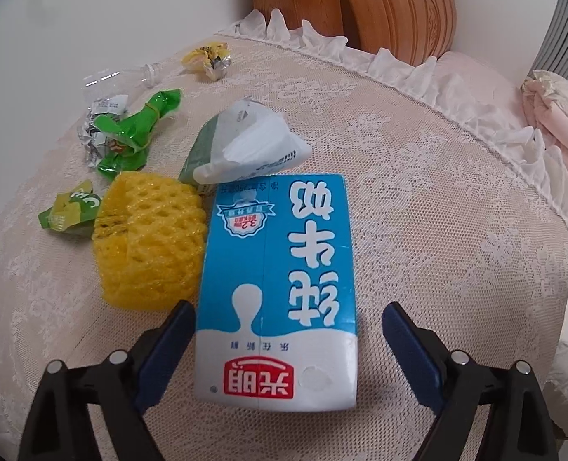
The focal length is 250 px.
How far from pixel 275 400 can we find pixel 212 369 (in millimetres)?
26

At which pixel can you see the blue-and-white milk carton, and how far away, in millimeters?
(278, 289), 95 millimeters

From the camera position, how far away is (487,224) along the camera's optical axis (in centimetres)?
14.5

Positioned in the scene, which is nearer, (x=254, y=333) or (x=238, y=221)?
(x=254, y=333)

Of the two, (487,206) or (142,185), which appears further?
(487,206)

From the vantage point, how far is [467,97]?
210 mm

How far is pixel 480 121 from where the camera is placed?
190 mm

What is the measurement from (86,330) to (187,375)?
8.9 centimetres

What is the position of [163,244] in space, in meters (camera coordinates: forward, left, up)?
(0.102, 0.053, -0.006)

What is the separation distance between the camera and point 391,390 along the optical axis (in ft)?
0.348

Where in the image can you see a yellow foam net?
(148,244)

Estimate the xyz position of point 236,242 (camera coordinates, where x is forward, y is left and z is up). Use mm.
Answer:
(106, 20, -5)

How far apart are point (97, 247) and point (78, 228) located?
4.9 cm

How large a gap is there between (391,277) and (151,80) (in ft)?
1.110

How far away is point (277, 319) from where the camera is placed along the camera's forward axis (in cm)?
9.0

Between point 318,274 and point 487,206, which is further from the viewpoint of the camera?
point 487,206

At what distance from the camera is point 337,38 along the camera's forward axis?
281 mm

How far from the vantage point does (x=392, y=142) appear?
0.186 m

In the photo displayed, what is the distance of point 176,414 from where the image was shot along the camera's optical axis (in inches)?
4.17

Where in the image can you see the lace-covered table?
(437, 260)
